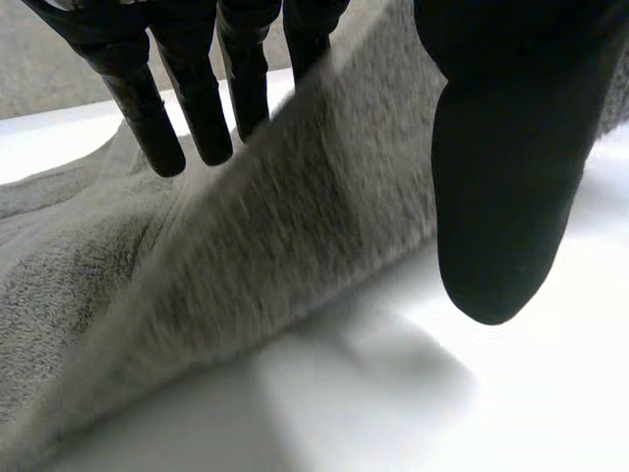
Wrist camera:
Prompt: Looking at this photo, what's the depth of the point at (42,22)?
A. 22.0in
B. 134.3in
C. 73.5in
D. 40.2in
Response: A

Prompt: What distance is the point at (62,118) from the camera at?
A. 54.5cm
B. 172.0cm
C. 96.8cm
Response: A

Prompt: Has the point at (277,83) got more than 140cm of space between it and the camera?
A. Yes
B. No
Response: B

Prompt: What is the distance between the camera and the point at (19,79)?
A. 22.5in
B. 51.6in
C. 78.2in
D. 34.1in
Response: A

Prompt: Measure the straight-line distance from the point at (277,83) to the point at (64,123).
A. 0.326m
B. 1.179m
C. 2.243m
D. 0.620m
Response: A

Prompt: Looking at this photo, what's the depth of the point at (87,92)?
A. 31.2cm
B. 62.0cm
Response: B

